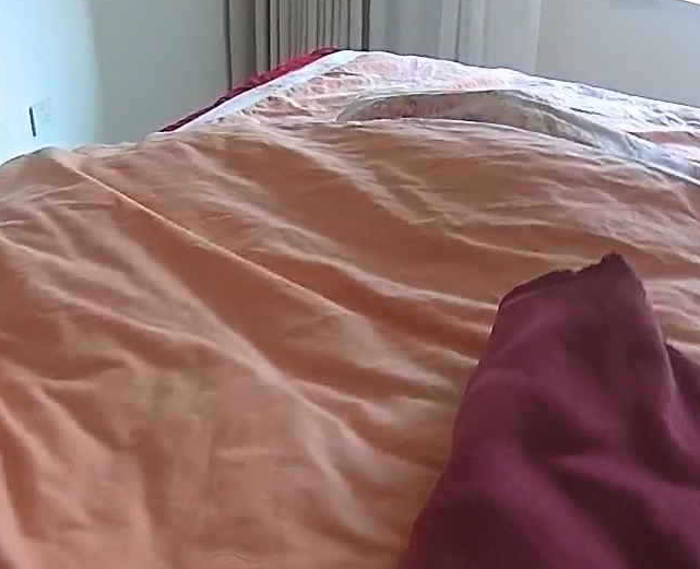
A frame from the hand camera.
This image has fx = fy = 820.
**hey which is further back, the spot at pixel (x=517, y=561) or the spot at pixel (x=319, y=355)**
spot at pixel (x=319, y=355)

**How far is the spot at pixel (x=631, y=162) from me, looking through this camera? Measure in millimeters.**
781

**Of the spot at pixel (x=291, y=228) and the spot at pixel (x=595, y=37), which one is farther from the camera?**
spot at pixel (x=595, y=37)

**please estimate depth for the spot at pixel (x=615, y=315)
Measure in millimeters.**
493

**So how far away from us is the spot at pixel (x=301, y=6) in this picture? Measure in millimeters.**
2858

